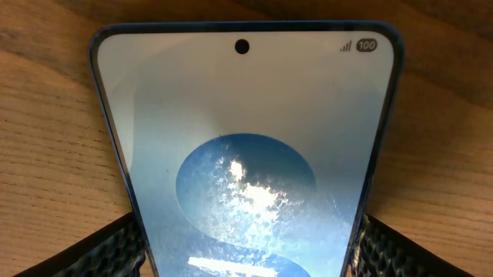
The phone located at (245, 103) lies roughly 5.2 centimetres from the fingertips.
